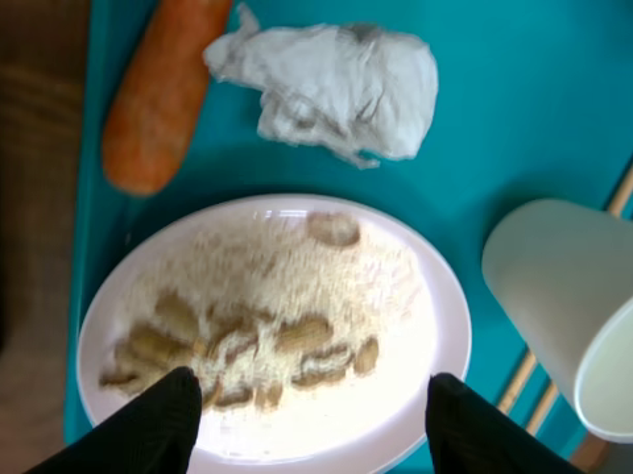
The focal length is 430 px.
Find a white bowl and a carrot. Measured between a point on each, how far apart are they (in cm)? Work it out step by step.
White bowl: pixel (364, 448), depth ≈ 24.9 cm
Carrot: pixel (153, 112), depth ≈ 14.1 cm
Gap in the image plane ≈ 18.4 cm
Depth gap = 24.9 - 14.1 = 10.8 cm
Distance = √(gap in the image plane² + depth gap²) = √(18.4² + 10.8²) = 21.3 cm
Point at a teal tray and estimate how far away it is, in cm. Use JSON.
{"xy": [565, 70], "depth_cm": 18.2}
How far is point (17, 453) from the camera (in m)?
0.232
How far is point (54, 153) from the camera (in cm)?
16.9
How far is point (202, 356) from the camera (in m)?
0.196
